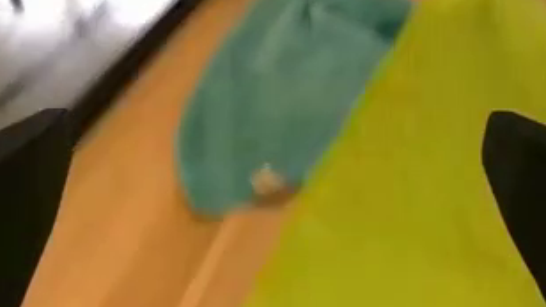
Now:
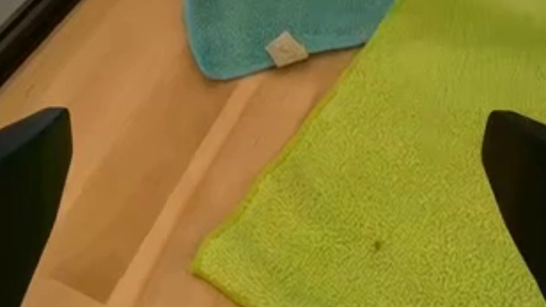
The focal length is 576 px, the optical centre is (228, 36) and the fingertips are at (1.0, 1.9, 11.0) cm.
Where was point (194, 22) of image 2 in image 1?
[184, 160]
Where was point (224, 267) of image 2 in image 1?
out of view
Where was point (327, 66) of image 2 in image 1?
[301, 193]
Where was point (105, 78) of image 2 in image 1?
[101, 219]
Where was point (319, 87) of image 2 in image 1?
[298, 214]
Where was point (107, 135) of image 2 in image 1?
[105, 278]
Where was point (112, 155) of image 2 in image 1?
[111, 292]
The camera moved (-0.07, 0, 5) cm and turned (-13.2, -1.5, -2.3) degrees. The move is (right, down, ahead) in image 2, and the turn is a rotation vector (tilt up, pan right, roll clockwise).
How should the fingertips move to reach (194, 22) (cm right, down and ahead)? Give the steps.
Match in image 1: (184, 160)
Lens distortion: small
Without the rotation = (184, 160) rotated by (13.2, 1.5, 2.3) degrees = (198, 24)
Disparity in x = 198 - 194 = 4 px, too small to triangulate
Depth ≈ 37.4 cm
Right of the camera = (x - centre x) × depth / focal length = (194 - 228) × 37.4 / 576 = -2.2 cm
Down from the camera = (y - centre y) × depth / focal length = (22 - 36) × 37.4 / 576 = -0.9 cm
From the fingertips = (right, down, depth) - fingertips = (-2.2, -0.9, 37.4) - (1.0, 1.9, 11.0) = (-3.2, -2.8, 26.4) cm
Between the fingers? no
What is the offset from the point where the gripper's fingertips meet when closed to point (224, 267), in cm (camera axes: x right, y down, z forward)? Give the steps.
Match in image 1: out of view, so can't triangulate
Depth ≈ 25.8 cm
Right of the camera = (x - centre x) × depth / focal length = (224 - 228) × 25.8 / 576 = -0.2 cm
Down from the camera = (y - centre y) × depth / focal length = (267 - 36) × 25.8 / 576 = 10.3 cm
From the fingertips = (right, down, depth) - fingertips = (-0.2, 10.3, 25.8) - (1.0, 1.9, 11.0) = (-1.2, 8.4, 14.8) cm
Between the fingers? no
